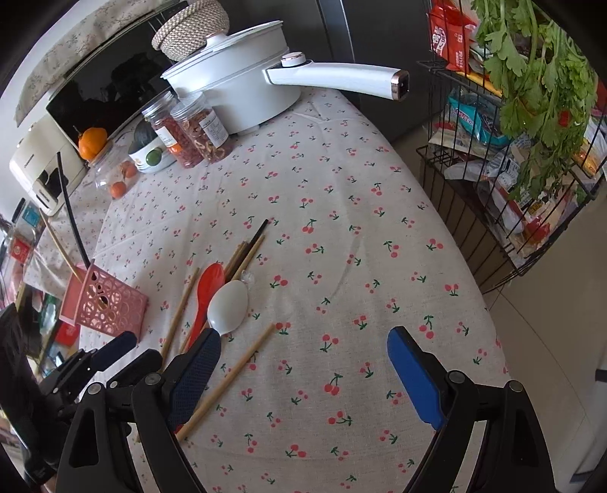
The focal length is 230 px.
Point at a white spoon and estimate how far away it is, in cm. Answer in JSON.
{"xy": [229, 303], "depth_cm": 20.7}
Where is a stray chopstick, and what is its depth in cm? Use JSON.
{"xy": [242, 360], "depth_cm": 19.0}
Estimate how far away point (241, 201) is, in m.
0.284
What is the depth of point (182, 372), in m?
0.073
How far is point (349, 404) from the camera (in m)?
0.152
